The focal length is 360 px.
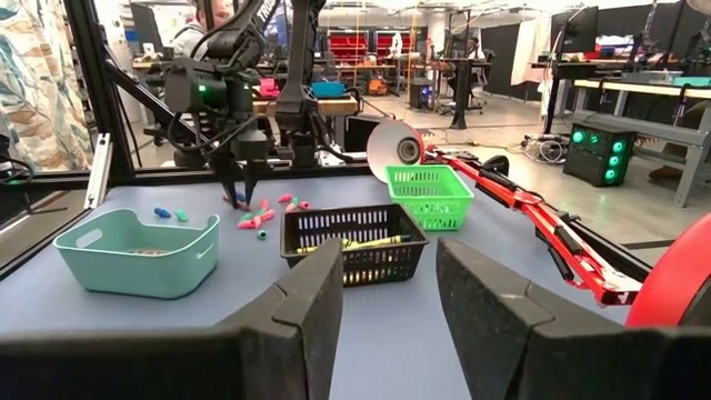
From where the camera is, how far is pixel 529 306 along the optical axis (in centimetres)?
6.5

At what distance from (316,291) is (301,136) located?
696mm

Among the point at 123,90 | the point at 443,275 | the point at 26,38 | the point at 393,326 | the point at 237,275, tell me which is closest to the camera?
the point at 443,275

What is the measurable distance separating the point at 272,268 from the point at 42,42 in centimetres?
352.5

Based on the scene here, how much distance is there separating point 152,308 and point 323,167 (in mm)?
460

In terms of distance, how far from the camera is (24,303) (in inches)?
14.56

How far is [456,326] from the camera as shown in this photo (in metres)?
0.090

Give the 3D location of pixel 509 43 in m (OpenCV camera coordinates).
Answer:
(1.867, -1.893, 4.301)

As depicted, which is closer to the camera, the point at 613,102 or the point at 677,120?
the point at 677,120

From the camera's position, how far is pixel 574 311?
2.47 inches

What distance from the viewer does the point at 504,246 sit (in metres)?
0.478

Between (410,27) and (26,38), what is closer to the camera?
(26,38)

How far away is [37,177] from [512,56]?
4706 mm

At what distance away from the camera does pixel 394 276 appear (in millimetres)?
400

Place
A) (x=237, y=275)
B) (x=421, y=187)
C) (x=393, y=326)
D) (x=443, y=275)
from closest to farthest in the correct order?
(x=443, y=275) → (x=393, y=326) → (x=237, y=275) → (x=421, y=187)

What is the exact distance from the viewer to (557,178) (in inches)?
130.73

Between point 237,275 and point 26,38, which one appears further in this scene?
point 26,38

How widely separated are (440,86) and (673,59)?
2.184 meters

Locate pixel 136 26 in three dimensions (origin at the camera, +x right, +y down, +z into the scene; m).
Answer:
(-1.704, -1.374, 2.796)

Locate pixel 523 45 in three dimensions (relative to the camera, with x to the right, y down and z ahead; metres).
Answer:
(1.921, -1.770, 4.046)

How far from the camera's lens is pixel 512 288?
0.072 m

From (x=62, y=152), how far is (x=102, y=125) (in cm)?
301.2

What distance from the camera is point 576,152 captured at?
3.239 meters
